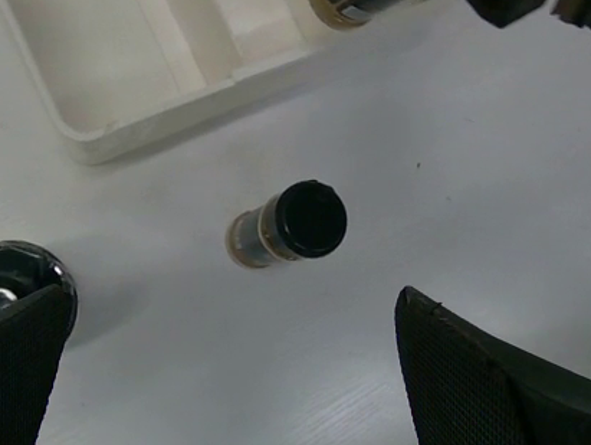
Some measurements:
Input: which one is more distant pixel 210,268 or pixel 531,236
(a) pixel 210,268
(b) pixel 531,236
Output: b
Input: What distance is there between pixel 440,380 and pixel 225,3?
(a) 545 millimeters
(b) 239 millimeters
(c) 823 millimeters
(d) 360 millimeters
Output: d
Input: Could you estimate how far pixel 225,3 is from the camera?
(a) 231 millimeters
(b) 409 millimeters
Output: b
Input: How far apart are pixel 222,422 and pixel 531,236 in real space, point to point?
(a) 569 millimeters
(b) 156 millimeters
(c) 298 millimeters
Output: c
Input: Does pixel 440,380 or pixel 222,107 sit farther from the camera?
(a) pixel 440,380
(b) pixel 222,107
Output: b
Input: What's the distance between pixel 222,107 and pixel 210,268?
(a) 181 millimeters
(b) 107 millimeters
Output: b
